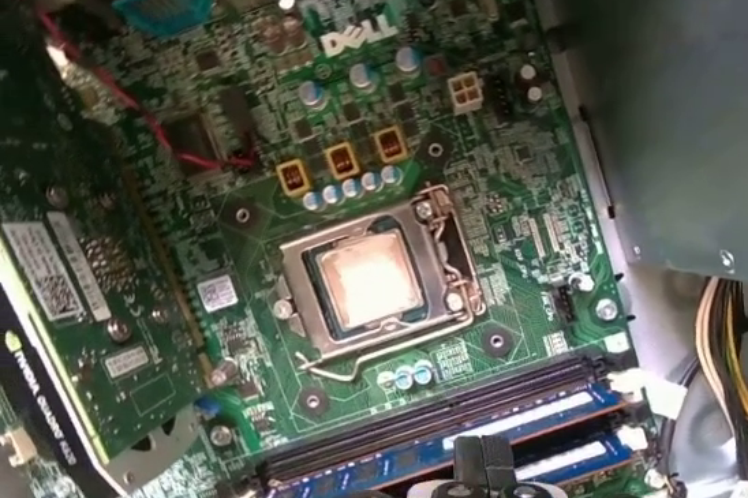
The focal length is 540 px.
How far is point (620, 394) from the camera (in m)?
0.198
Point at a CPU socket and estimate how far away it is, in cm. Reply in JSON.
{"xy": [377, 284], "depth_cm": 19.9}
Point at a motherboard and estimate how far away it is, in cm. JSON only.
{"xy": [298, 223], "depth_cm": 19.9}
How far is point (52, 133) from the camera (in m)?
0.159
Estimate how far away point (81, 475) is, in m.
0.142
